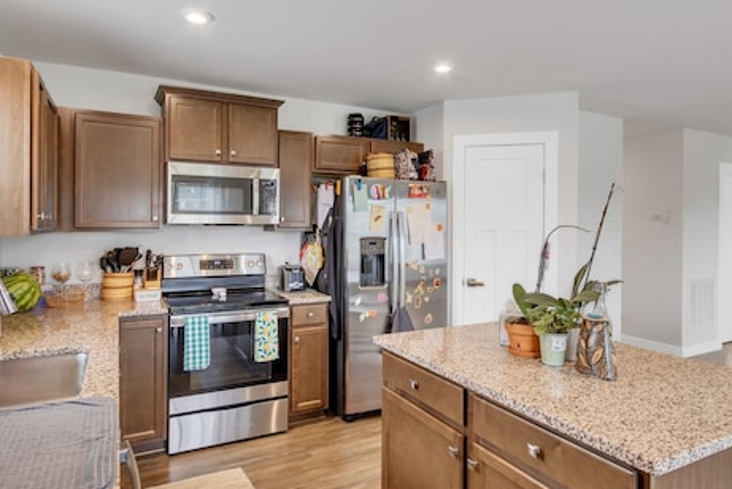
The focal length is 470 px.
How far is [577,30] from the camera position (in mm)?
2568

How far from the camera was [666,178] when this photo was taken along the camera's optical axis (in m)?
5.22

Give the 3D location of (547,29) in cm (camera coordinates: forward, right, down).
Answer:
(255, 99, -118)

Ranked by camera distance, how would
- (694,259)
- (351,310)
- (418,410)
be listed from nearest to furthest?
(418,410) < (351,310) < (694,259)

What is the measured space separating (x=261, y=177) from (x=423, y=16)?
1616mm

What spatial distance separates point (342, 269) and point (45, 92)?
2.05 m

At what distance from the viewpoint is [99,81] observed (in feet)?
10.6

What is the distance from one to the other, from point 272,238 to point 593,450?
3.02 meters

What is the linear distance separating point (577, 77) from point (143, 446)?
380cm

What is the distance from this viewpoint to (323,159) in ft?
12.2

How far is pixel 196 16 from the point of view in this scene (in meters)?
2.38

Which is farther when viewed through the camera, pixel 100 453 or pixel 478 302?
pixel 478 302

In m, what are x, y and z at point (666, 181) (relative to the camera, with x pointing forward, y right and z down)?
(5.22, 3.33, -0.70)

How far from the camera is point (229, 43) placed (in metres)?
2.74

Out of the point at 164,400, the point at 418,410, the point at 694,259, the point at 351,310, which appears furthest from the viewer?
the point at 694,259

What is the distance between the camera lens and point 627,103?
4071 millimetres

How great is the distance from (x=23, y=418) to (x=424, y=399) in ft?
4.30

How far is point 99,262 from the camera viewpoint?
10.7 feet

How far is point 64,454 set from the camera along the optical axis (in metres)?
1.08

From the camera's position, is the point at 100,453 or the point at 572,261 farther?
the point at 572,261

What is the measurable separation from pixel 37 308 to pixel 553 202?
3.67 metres

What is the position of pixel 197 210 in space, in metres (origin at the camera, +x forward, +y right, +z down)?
(3.24, -1.17, -0.24)

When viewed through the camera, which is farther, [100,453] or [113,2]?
[113,2]
